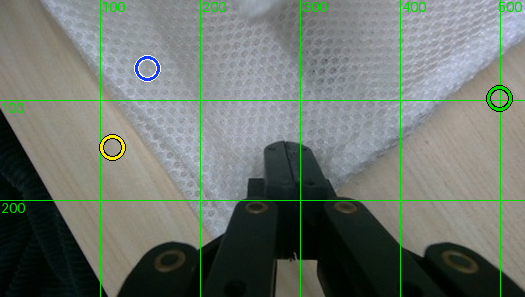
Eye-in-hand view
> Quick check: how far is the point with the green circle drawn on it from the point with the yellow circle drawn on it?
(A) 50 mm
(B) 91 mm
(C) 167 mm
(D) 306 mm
C
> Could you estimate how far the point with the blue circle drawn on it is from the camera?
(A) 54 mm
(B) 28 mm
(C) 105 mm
C
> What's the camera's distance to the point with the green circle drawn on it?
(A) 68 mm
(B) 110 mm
B
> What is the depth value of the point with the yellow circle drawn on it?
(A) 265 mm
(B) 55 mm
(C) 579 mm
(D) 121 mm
D
